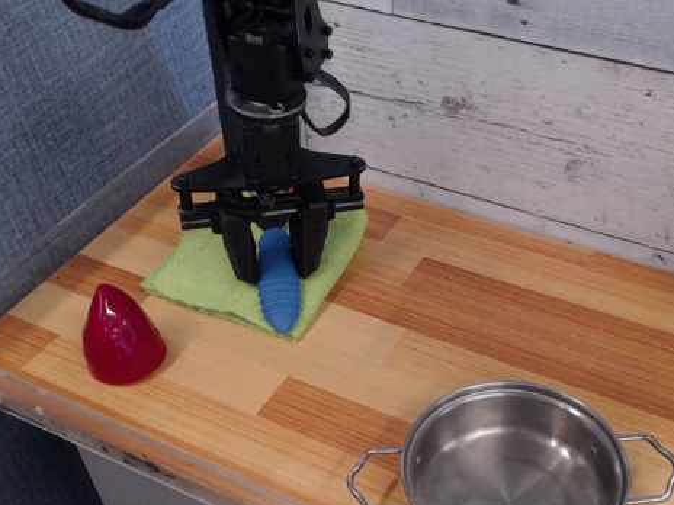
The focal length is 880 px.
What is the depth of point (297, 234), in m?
0.502
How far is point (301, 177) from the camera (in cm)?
46.2
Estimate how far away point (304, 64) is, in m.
0.410
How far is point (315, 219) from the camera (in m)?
0.476
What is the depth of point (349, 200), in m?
0.486
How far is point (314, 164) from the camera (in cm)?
47.1
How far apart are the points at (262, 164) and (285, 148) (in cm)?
1.4
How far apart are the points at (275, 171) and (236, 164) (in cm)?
2.8
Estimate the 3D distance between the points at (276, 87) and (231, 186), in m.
0.062
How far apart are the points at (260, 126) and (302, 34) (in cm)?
5.3
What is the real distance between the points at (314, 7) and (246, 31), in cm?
3.3
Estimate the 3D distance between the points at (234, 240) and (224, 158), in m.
0.044
